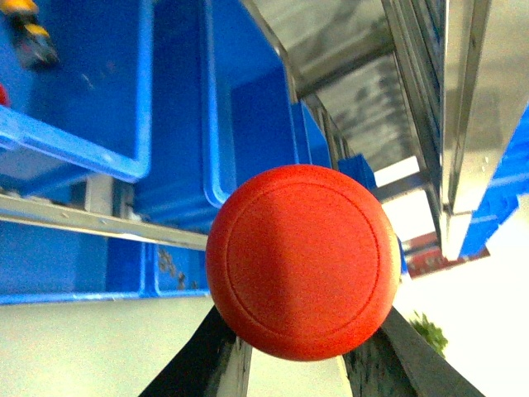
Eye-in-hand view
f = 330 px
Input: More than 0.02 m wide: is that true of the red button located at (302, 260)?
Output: yes
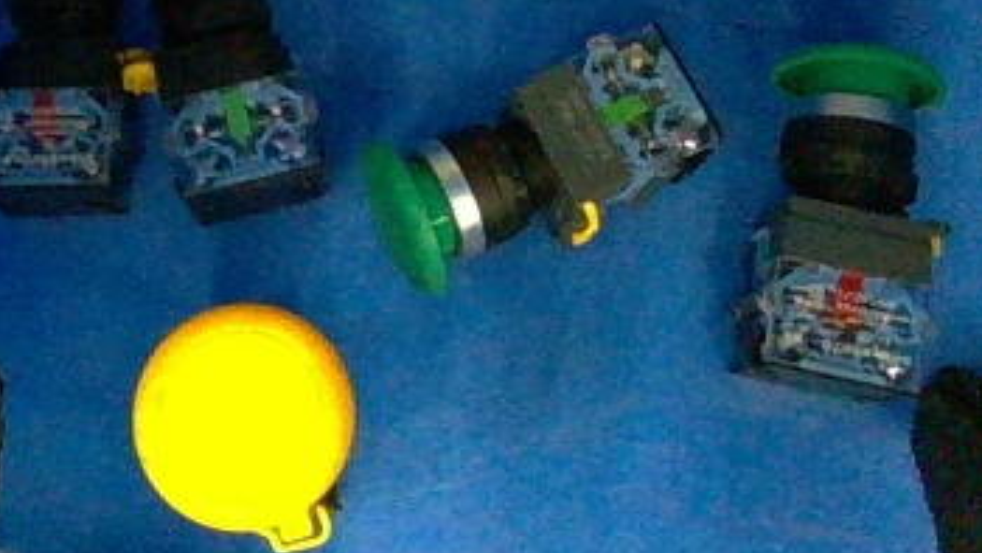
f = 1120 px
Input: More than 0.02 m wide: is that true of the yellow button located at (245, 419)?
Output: yes
